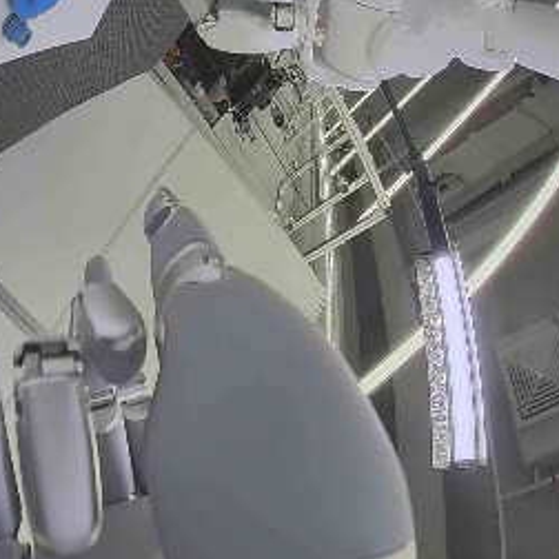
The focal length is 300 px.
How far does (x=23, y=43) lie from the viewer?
0.154m

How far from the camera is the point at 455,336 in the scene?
0.599m

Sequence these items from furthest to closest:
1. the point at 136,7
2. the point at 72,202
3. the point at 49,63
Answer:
the point at 72,202
the point at 136,7
the point at 49,63

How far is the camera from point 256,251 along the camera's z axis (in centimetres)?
137.2

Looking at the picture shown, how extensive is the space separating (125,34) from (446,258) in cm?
71.6

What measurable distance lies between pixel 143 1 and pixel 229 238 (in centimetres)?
99.0

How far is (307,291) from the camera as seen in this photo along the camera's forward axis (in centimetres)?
151.3

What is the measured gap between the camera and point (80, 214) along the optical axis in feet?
2.809

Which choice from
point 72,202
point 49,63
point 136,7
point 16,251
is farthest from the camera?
point 72,202

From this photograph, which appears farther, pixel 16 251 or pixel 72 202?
pixel 72 202

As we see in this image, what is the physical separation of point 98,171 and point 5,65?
86.9cm

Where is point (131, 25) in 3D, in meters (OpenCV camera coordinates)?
(-0.199, -0.322, 0.366)

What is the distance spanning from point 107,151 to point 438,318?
1120 mm

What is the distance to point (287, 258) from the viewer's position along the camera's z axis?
1.455 metres

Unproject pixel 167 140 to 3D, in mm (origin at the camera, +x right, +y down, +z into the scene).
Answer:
(-452, -485, 1178)

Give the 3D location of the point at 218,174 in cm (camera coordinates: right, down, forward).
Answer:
(-25.5, -37.6, 129.1)

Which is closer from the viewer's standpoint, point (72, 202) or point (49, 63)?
point (49, 63)

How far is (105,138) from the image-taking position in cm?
96.0

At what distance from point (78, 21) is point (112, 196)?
831 mm

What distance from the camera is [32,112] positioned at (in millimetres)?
277

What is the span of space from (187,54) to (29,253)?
5.502 feet

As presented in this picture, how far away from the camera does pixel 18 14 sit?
0.134 metres

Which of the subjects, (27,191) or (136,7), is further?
(27,191)
